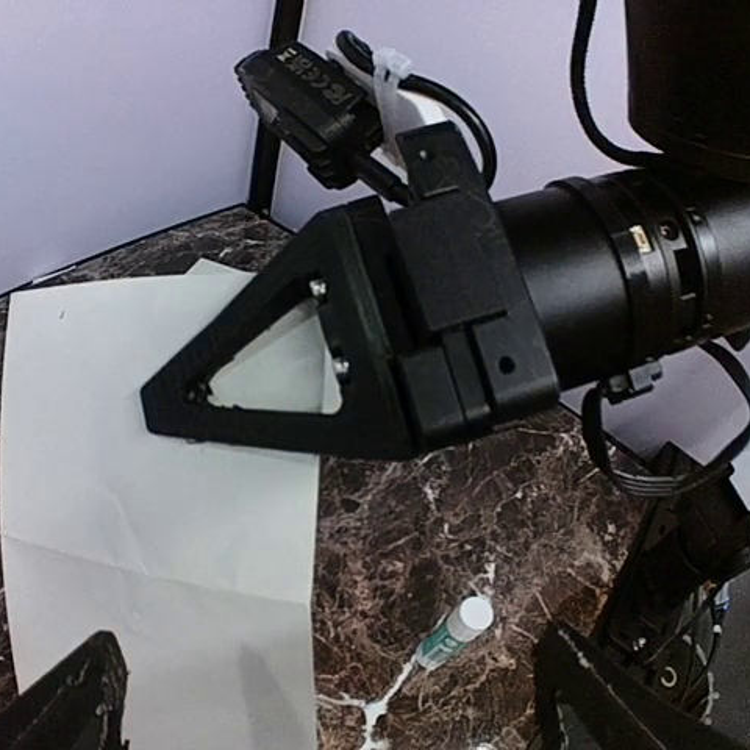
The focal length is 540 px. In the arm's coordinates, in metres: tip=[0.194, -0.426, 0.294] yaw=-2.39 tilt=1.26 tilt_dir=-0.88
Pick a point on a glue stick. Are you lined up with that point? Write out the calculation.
Glue stick: at (469, 617)
Going straight down, the gripper lands: below the picture
Error right in the picture ≈ 0.124 m
Error up in the picture ≈ 0.090 m
Picture right, in the arm's axes = (cos(yaw), sin(yaw)) = (cos(-2.39), sin(-2.39)) = (-0.731, -0.683)
Picture up, in the arm's axes = (-sin(yaw), cos(yaw)) = (0.683, -0.731)
Move = error right · picture right + error up · picture up = 0.124 · (-0.731, -0.683) + 0.090 · (0.683, -0.731) = (-0.029, -0.150) m
New position = tip + move = (0.194, -0.426) + (-0.029, -0.150) = (0.165, -0.576) m
Distance to move = √((-0.029)² + (-0.150)²) = 0.153 m
Lined up (within 0.02 m)? 0.153 ≥ 0.02, so no
